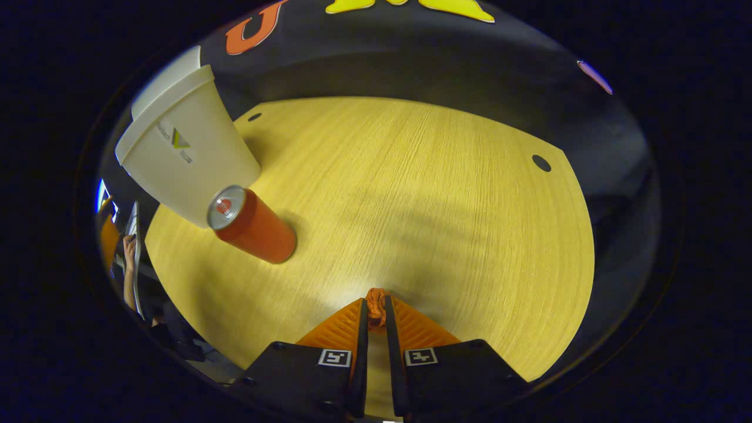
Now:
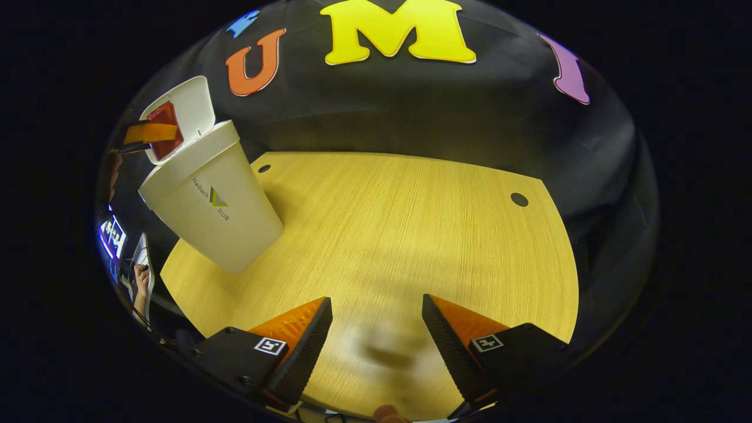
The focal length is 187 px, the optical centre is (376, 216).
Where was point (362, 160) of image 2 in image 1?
[361, 103]
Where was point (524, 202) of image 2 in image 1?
[546, 167]
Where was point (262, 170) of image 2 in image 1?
[252, 118]
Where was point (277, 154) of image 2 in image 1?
[270, 104]
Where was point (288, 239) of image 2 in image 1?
[263, 185]
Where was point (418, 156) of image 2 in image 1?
[426, 103]
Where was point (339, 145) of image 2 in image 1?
[336, 89]
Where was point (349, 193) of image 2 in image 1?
[341, 133]
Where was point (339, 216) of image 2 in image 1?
[326, 156]
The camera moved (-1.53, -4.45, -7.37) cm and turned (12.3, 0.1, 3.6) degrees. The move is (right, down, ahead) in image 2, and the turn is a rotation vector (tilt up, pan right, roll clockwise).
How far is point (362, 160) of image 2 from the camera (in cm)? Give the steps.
In image 1: (361, 103)
Lens distortion: too large to triangulate
Estimated depth ≈ 53.5 cm
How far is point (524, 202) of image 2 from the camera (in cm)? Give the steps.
In image 1: (546, 167)
Lens distortion: too large to triangulate
Estimated depth ≈ 36.9 cm
